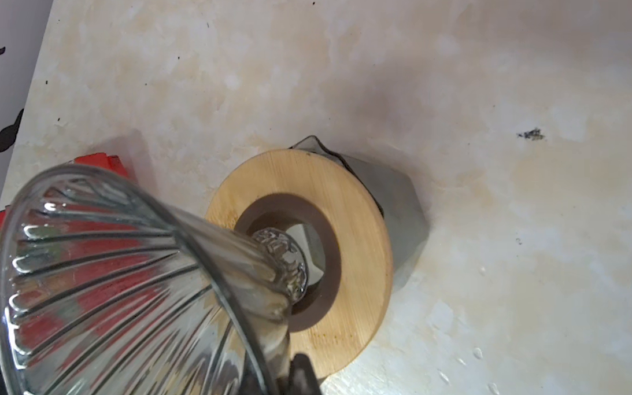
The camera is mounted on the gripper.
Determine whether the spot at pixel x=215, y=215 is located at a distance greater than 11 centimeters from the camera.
yes
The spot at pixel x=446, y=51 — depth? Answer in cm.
26.0 centimeters
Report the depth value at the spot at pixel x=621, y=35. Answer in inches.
8.9 inches
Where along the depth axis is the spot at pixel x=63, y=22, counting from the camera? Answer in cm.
42.6 centimeters
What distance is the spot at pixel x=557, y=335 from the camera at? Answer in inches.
9.5 inches
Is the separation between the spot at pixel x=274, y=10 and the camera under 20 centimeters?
no
